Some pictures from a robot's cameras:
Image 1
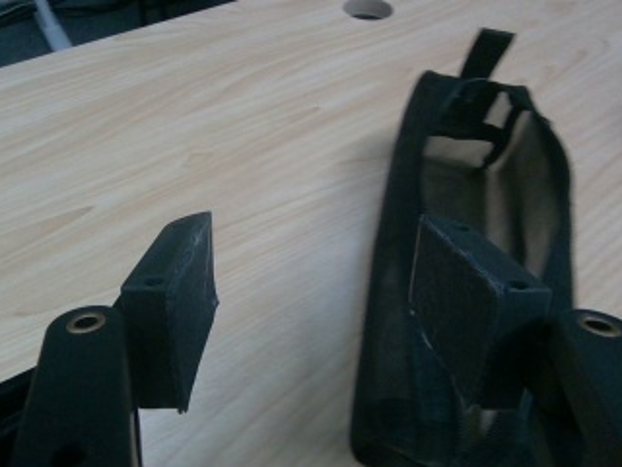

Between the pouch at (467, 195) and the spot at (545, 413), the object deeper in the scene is the pouch at (467, 195).
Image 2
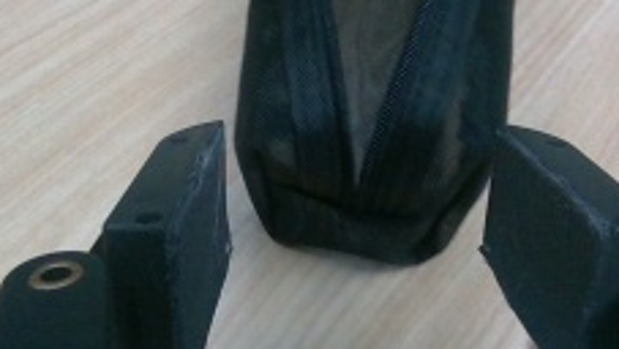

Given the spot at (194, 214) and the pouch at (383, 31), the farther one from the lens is the pouch at (383, 31).
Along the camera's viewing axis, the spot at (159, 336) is 8 centimeters out.
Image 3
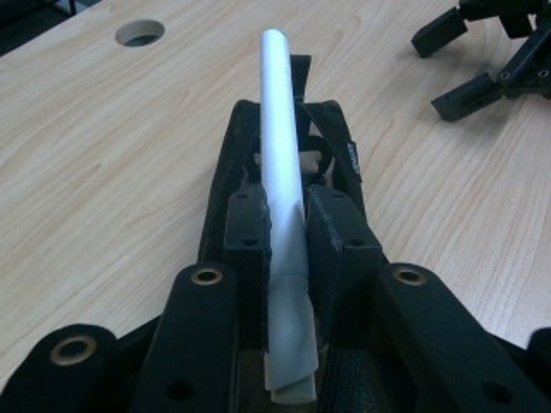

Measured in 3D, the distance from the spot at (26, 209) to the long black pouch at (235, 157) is 16 centimeters.
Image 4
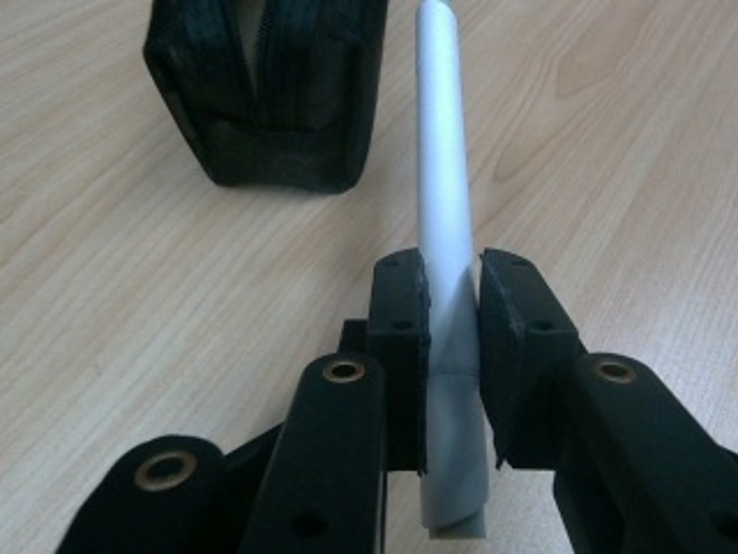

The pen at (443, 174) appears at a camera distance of 12 centimeters.
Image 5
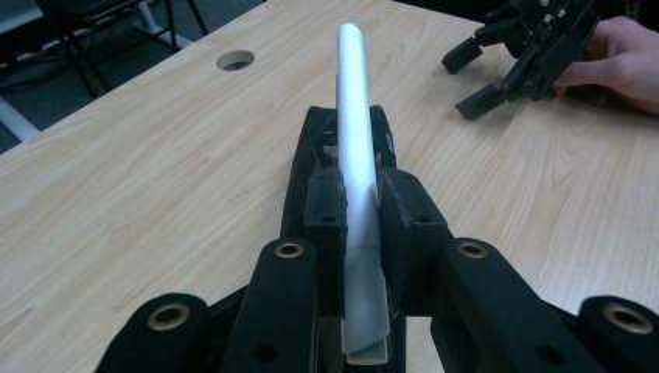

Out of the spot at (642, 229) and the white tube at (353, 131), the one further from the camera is the spot at (642, 229).
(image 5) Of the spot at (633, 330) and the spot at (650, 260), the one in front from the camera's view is the spot at (633, 330).
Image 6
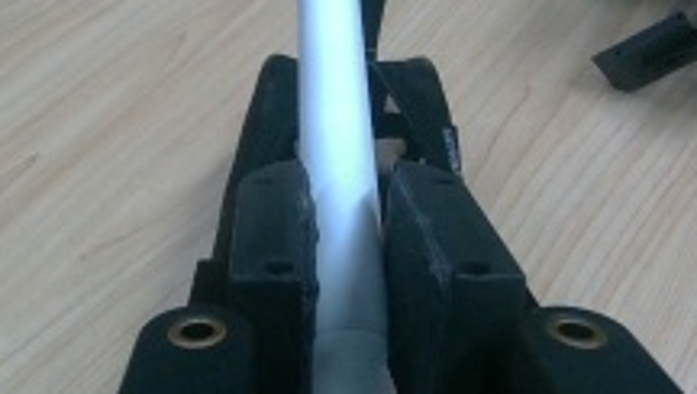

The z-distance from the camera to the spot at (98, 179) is 29 centimeters.
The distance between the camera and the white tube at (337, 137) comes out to 13 centimeters.
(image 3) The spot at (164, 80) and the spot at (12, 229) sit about 17 centimeters from each other.
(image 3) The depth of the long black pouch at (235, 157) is 18 centimeters.
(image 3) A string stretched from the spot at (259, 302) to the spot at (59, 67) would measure 35 centimeters.
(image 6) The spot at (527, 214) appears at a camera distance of 29 centimeters.
